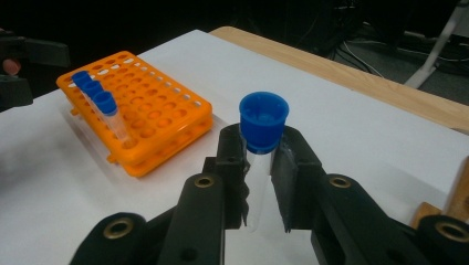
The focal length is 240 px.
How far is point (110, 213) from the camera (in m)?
0.257
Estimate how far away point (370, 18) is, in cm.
173.3
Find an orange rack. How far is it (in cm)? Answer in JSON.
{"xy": [165, 113], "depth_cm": 29.6}
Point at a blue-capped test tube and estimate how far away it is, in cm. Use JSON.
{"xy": [103, 98], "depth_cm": 21.3}
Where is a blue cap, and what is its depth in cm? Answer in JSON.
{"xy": [264, 108], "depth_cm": 7.2}
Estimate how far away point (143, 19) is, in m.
1.108
